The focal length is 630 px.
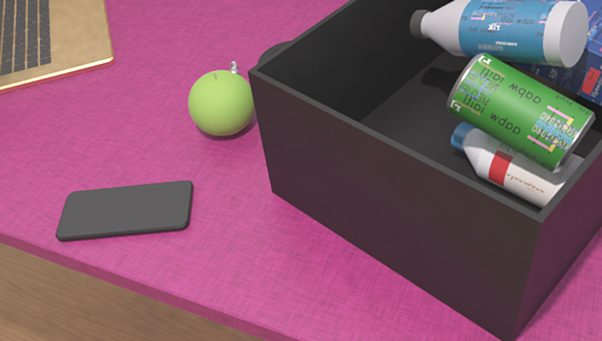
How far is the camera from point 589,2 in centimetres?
65.9

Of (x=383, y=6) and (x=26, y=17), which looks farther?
(x=26, y=17)

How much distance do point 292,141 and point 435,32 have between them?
19.1cm

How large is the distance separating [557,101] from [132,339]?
1161 mm

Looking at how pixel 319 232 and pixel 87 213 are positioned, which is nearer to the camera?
pixel 319 232

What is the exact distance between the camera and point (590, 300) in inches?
22.95

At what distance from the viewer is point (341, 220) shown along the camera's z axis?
642 mm

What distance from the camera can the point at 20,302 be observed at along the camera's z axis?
1555 mm

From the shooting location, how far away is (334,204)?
0.63 m

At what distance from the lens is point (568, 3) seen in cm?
56.7

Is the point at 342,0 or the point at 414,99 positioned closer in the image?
the point at 414,99

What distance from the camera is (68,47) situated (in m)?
0.96

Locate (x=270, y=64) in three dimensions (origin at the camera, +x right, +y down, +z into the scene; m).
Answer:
(-0.030, -0.102, 0.611)

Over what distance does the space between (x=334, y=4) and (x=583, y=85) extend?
44.3 centimetres

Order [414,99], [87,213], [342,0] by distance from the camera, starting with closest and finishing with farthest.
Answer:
[87,213]
[414,99]
[342,0]

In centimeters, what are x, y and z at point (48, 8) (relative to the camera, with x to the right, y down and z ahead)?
(-41.6, -26.8, 104.7)

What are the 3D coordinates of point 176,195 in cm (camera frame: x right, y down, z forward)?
(-14.1, 2.9, 72.1)

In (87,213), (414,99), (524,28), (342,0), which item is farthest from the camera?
(342,0)

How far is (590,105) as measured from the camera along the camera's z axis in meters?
0.76

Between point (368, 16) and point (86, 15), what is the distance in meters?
0.54

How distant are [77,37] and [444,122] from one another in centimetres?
57.6

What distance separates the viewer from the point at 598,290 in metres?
0.59

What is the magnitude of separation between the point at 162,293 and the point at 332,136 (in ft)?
0.80
